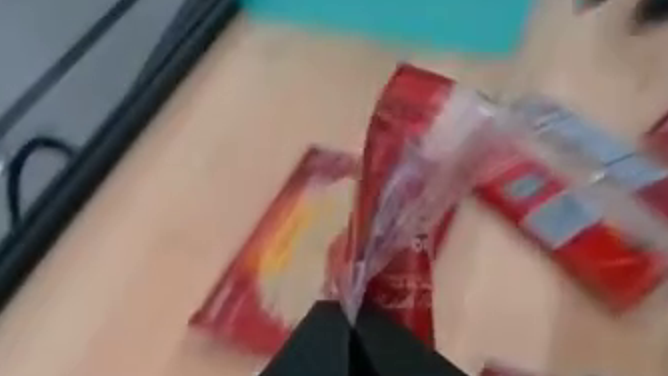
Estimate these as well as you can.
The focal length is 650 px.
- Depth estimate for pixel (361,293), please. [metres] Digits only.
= 0.102
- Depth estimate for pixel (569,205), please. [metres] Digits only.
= 0.395
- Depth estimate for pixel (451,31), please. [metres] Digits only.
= 0.525
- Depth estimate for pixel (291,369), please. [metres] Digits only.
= 0.077
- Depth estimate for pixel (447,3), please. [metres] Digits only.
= 0.532
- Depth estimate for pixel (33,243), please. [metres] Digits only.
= 0.381
